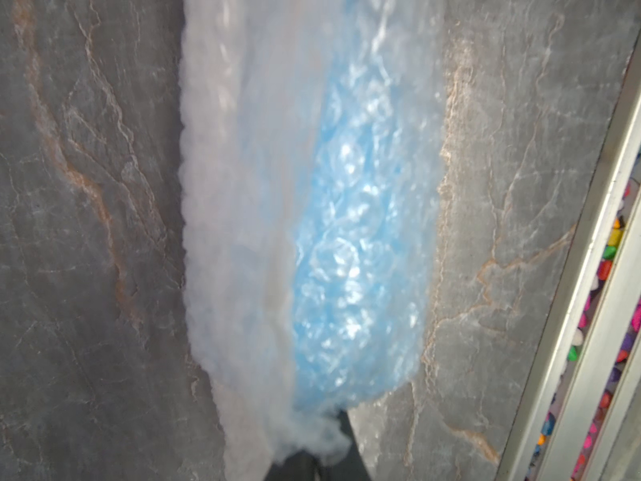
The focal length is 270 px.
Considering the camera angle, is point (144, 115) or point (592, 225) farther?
point (592, 225)

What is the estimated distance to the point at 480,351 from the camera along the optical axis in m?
0.164

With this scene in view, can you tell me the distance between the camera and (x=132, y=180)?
0.139m

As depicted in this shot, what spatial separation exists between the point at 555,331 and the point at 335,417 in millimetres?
172

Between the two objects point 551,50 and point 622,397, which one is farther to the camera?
point 622,397

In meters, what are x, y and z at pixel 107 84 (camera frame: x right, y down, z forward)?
(-0.106, -0.073, 0.130)

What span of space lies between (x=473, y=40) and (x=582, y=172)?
86 millimetres

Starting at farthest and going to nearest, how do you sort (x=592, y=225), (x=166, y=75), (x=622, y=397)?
(x=622, y=397) → (x=592, y=225) → (x=166, y=75)

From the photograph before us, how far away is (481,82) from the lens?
0.135 metres

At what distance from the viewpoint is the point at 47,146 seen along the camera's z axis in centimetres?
13.4

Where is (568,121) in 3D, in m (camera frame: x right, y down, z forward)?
(0.125, -0.056, 0.141)

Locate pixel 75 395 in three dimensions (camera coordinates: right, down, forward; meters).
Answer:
(-0.152, 0.090, 0.163)

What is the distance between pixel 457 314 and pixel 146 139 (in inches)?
7.57

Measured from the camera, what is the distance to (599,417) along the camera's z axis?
18.0 cm

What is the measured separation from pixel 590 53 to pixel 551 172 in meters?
0.054

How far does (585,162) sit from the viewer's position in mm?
145

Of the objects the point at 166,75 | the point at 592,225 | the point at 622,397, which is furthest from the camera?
the point at 622,397

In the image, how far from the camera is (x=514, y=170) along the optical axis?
5.69 inches

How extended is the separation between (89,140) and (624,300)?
0.310 metres

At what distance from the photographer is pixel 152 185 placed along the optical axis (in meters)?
0.140

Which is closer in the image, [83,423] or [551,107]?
[551,107]

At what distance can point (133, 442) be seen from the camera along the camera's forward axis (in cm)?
17.0

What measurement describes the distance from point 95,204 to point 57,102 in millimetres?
49
